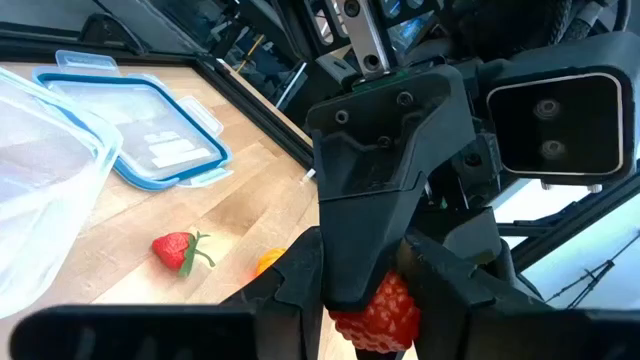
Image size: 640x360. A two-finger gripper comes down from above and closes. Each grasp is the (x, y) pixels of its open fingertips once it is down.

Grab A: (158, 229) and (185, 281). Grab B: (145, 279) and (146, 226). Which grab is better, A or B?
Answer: A

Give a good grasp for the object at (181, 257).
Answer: [[144, 272], [196, 235]]

